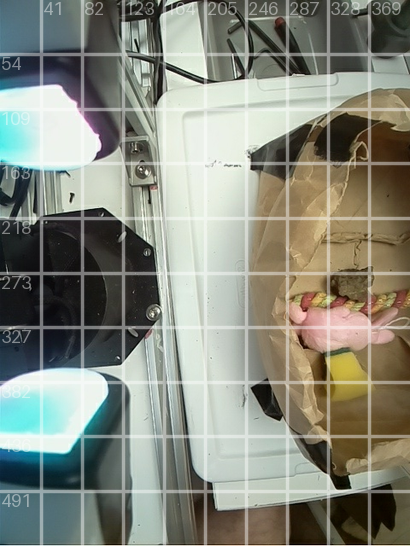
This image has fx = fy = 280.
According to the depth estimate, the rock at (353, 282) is 11 inches from the camera.
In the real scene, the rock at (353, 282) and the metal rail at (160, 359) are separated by 8 inches, point to point.
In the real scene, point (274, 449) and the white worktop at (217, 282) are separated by 7 inches, point to point.
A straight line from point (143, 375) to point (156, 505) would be 6 inches long.
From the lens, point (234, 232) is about 11 inches away.
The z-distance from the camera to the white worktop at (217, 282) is 11 inches.
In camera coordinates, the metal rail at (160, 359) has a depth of 11 inches.
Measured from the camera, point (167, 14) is 12 inches away.
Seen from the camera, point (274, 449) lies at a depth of 11 inches.
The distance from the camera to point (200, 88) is 12 inches.
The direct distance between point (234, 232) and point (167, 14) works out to 11 inches.
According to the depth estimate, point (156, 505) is 11 inches from the camera.
